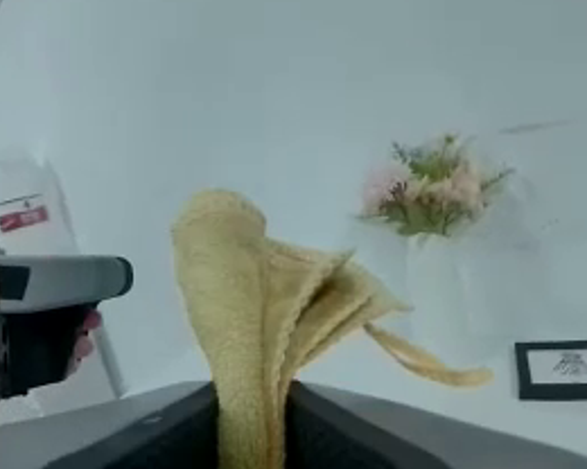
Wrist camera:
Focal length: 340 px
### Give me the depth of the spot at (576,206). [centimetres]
40.1 centimetres

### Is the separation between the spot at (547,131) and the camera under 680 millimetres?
yes

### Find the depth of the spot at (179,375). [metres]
0.563 metres

